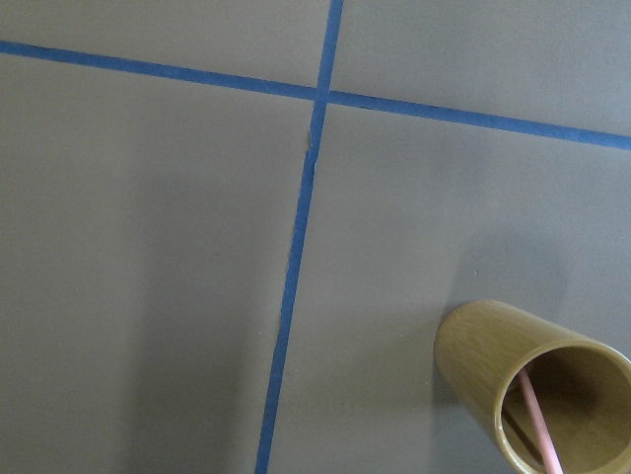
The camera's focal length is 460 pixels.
1. Please report the distance between the lens and the spot at column 106, row 458. [metres]
0.374 metres.
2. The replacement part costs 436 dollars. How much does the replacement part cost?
The replacement part costs 436 dollars.
3. distance the spot at column 106, row 458 and the point located at column 540, row 424
[metres]
0.330 metres.
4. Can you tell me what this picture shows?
A tan cup with a thin pink stick in it is at the lower right of a grey surface crossed by blue lines.
5. Depth reading at the spot at column 136, row 253? [metres]
0.368 metres.
6. Would the point located at column 540, row 424 be more than 0.1 metres from the camera in this shot?
Yes.
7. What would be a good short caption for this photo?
A tan cup holding a pink stick on a grey surface with blue lines.
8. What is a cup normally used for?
Holding drinks or small items
